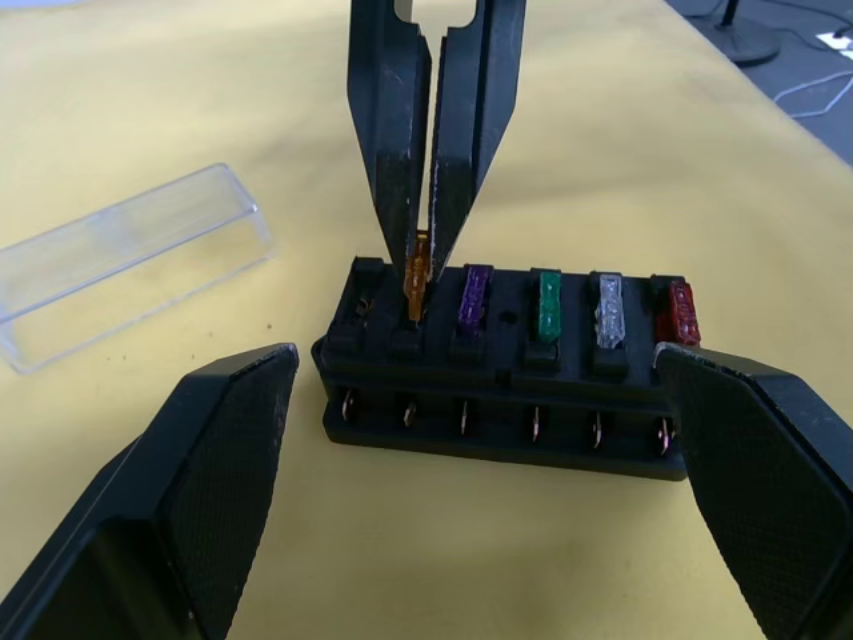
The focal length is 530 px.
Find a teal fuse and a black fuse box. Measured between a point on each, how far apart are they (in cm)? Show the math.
Teal fuse: pixel (549, 279), depth: about 14.0 cm
Black fuse box: pixel (499, 394), depth: about 13.1 cm
Difference in the image plane: about 3.3 cm
Depth difference = 14.0 - 13.1 = 0.9 cm
Straight-line distance = sqrt(difference in the image plane^2 + depth difference^2) = sqrt(3.3^2 + 0.9^2) = 3.4 cm
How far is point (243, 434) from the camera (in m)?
0.075
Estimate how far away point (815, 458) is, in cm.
6.1
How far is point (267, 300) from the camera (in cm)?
18.2
